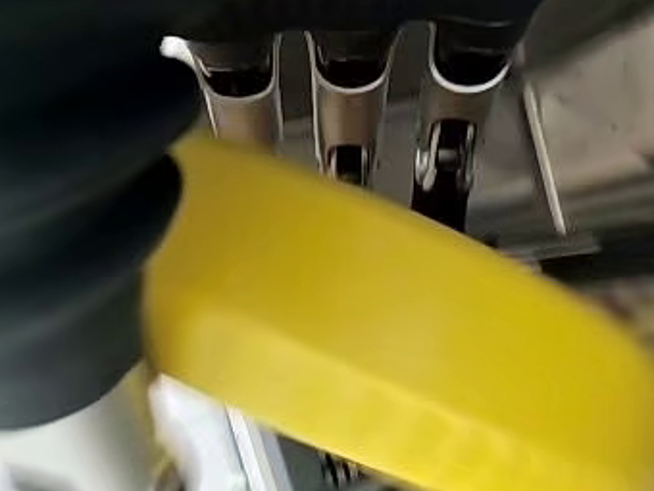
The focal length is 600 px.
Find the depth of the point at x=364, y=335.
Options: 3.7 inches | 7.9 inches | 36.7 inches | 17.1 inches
3.7 inches
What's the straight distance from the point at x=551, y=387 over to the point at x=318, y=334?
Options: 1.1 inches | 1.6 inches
1.6 inches
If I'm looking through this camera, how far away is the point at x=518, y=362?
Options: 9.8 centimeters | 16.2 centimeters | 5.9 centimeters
9.8 centimeters
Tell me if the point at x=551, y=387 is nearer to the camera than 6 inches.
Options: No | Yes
Yes
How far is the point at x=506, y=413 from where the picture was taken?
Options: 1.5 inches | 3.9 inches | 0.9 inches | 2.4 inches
3.9 inches
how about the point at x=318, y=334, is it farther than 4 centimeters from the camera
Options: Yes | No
Yes
